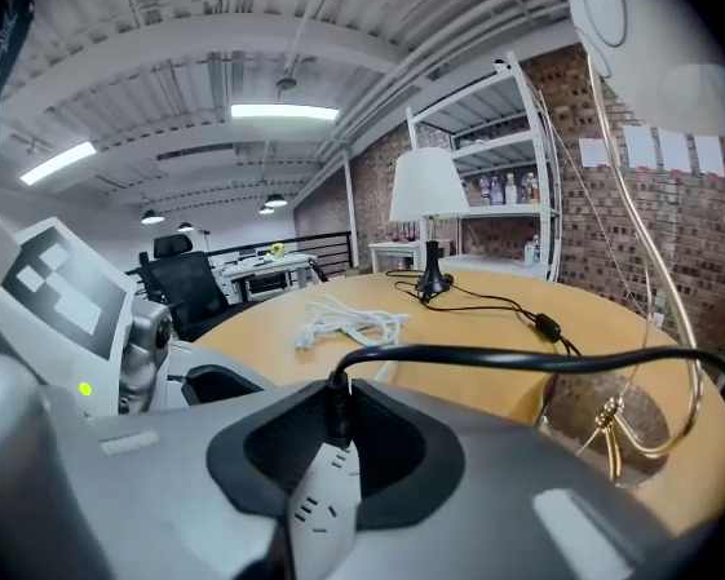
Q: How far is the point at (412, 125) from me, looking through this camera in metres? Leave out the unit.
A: 1.24
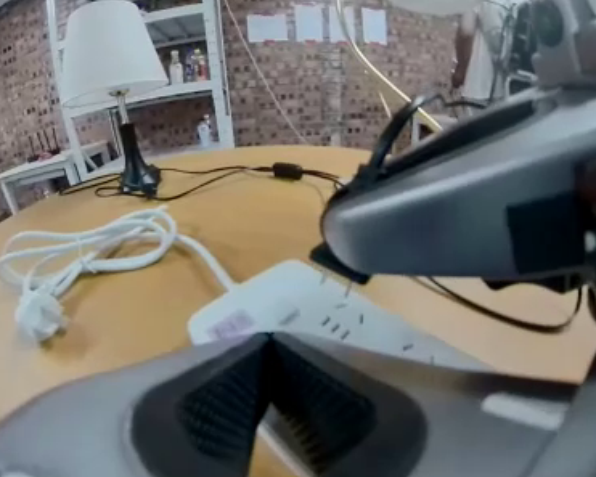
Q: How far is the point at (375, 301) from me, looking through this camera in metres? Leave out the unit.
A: 0.17
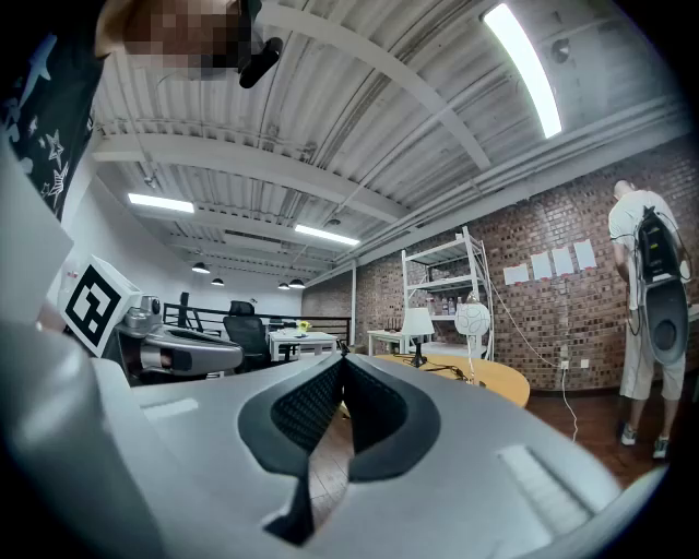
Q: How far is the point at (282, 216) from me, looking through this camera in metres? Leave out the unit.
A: 2.87
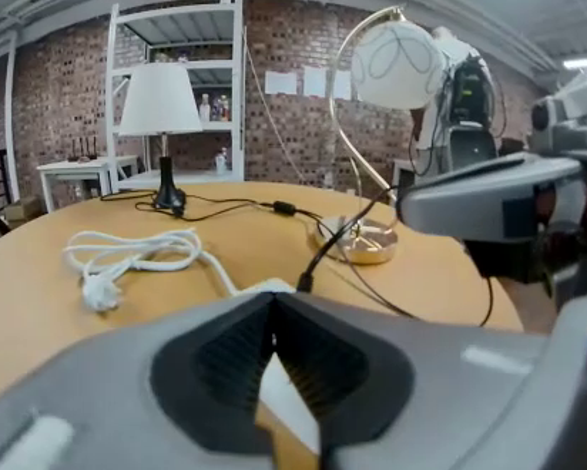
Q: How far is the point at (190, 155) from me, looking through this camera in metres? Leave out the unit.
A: 1.67
